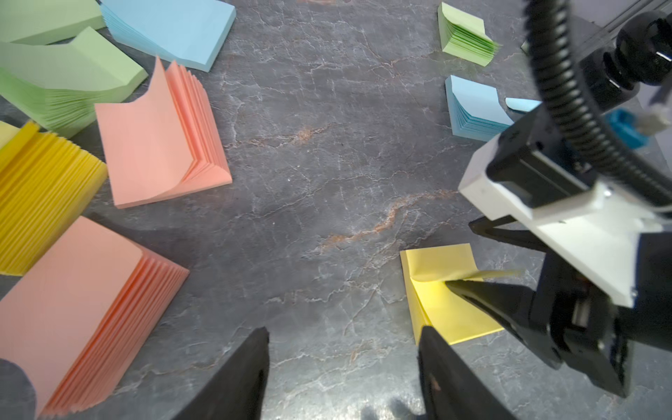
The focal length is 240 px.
[request] What direction, left or right, puts the gripper in line with the pale blue page at [477, 98]?
[reply] Right.
[request] What vertical jog, in the tool frame, puts the fingertips in line with the pale blue page at [477, 98]? Use inches. Don't use digits.
[reply] Three inches up.
[request] how much further forward from fingertips to the pale blue page at [477, 98]
Use inches. Don't use digits.
[reply] Ten inches.
